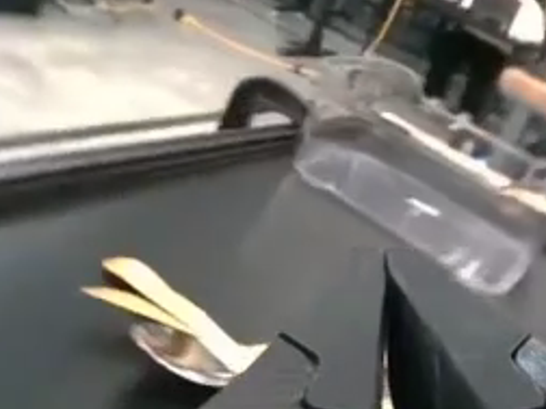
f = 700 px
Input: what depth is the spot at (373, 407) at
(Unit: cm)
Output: I'd say 6.2 cm.
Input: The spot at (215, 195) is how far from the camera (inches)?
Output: Depth: 22.0 in.
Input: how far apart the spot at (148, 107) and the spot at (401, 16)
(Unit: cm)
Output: That's roughly 205.1 cm.
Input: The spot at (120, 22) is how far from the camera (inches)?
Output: Looks like 159.1 in.
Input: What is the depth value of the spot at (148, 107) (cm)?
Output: Somewhere near 309.0 cm.
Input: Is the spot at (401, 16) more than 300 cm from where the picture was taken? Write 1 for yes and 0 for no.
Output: 1
